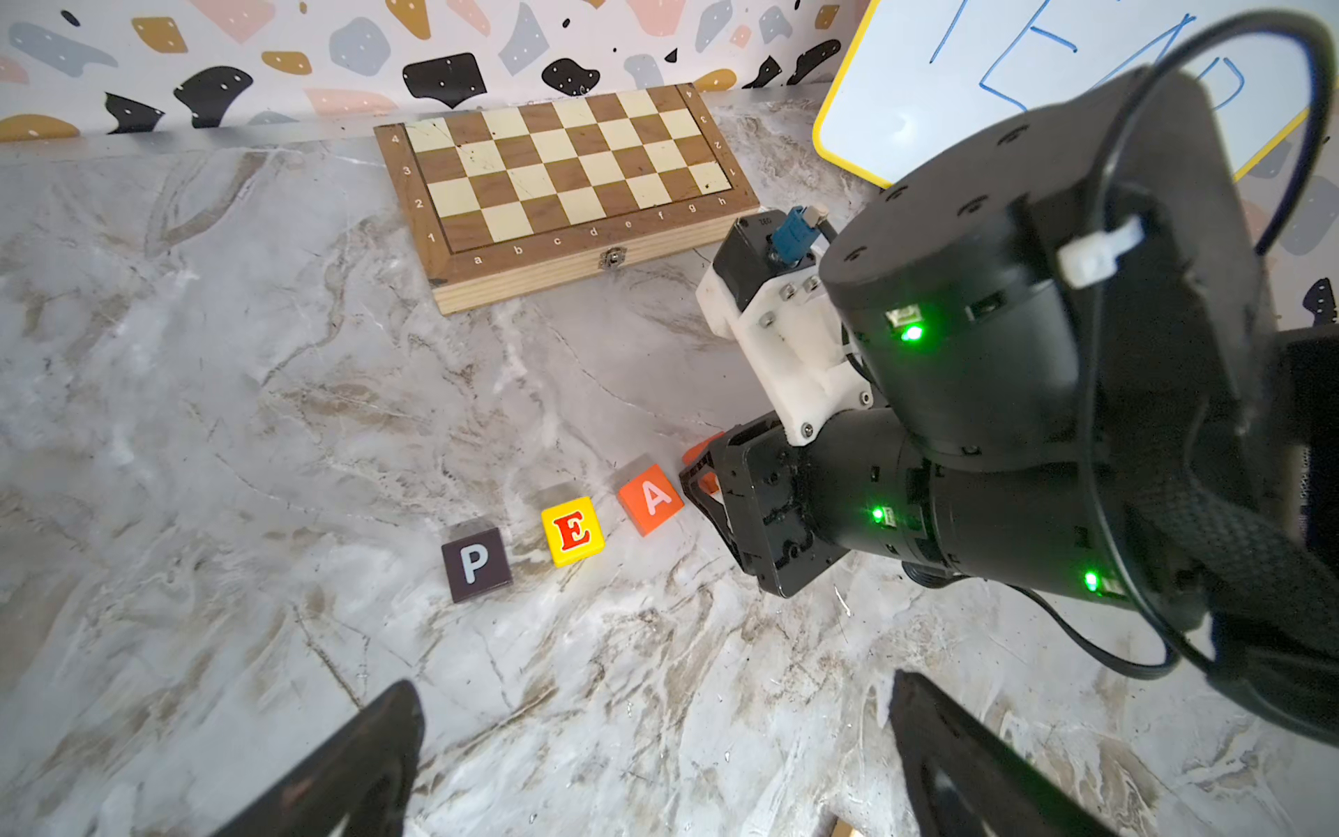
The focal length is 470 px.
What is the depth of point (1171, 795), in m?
0.301
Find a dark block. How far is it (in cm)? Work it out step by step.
Position in the image: (476, 556)
Endpoints: (467, 537), (484, 592)
Apparent size = sqrt((484 - 467)^2 + (592 - 537)^2) = 58 px
Physical size: about 2.9 cm
Depth = focal length * physical size / apparent size = 470 * 2.9 / 58 = 23.5 cm
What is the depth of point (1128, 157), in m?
0.079
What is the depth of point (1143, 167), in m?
0.077
